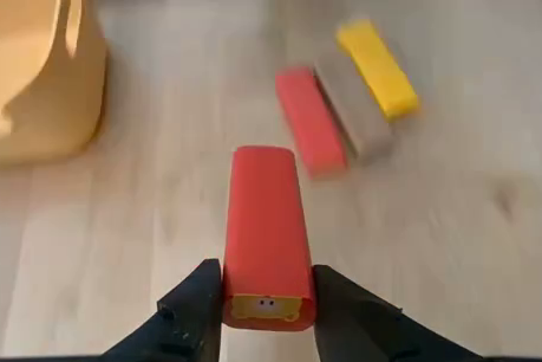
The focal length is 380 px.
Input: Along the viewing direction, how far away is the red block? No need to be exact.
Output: Close to 12 cm.
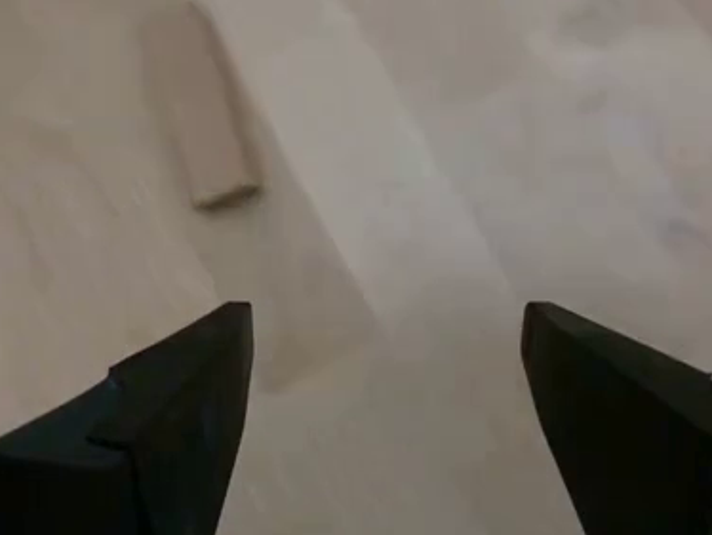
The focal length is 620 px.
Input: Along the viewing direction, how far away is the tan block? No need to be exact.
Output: Close to 23 cm.
